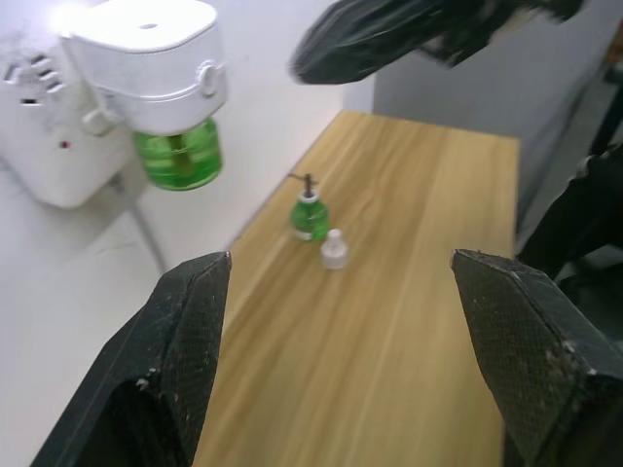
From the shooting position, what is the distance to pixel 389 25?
15.0cm

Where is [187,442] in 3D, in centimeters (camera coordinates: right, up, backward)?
(-2.1, -3.7, -6.7)

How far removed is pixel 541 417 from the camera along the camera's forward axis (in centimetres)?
6.5

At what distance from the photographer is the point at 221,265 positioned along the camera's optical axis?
3.61 inches

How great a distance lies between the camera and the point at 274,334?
35.2 centimetres

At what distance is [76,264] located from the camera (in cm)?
24.8

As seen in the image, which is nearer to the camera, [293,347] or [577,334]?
[577,334]

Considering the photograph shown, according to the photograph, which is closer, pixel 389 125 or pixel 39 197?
pixel 39 197

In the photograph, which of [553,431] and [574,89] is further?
[574,89]

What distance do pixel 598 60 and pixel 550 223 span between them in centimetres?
38.6

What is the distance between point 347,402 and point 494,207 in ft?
1.057

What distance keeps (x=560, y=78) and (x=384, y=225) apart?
2.109 ft

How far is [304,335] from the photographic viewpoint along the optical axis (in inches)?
13.79

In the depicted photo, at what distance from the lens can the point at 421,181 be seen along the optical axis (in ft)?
1.733

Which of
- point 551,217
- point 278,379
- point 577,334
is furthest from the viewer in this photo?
point 551,217

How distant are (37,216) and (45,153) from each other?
5.9 cm

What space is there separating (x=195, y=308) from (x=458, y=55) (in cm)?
17.1

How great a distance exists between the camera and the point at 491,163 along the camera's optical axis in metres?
0.572

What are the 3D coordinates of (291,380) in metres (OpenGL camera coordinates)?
(-0.015, -0.124, -0.318)

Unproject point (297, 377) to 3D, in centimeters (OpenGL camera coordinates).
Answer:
(-1.0, -12.2, -31.9)

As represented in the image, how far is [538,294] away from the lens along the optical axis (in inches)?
2.79

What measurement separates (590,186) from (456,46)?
608 millimetres

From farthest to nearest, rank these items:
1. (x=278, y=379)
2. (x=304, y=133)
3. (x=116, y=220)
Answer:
(x=304, y=133), (x=278, y=379), (x=116, y=220)
